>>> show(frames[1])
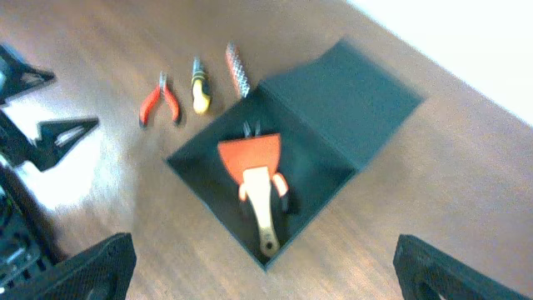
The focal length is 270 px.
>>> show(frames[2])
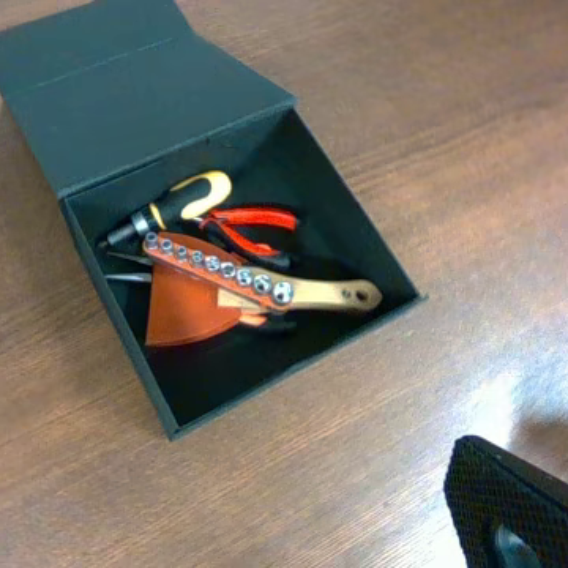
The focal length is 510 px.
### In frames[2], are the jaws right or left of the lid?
right

